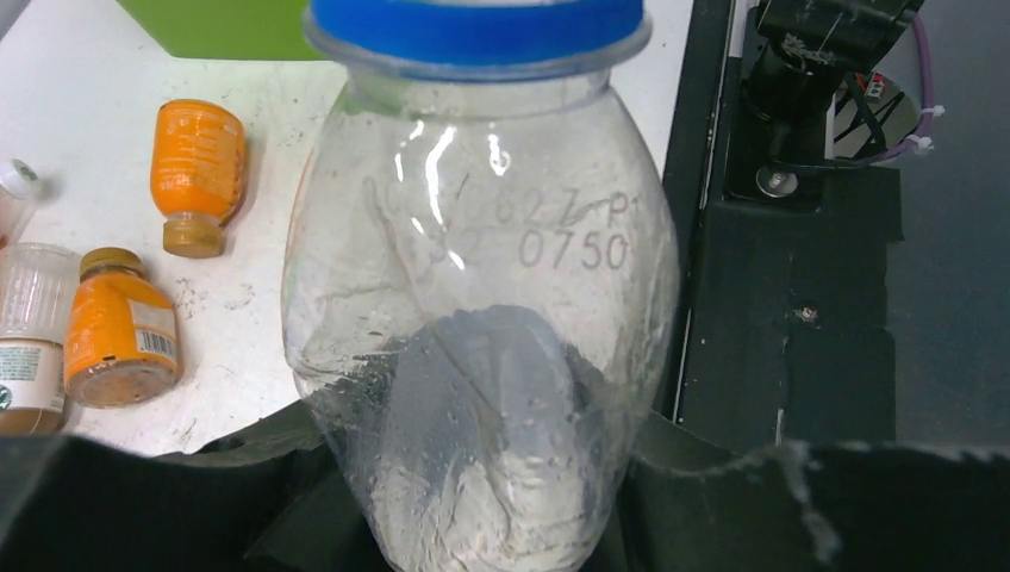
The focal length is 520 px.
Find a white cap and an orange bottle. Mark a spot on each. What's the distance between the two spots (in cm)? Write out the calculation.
White cap: at (23, 191), depth: about 43.6 cm
Orange bottle: at (198, 161), depth: about 39.2 cm
Gap across the image: about 17.7 cm
Depth gap = 43.6 - 39.2 = 4.4 cm
Straight-line distance = sqrt(gap across the image^2 + depth gap^2) = sqrt(17.7^2 + 4.4^2) = 18.2 cm
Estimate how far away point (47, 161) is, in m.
0.48
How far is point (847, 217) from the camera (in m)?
0.38
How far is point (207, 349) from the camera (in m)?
0.39
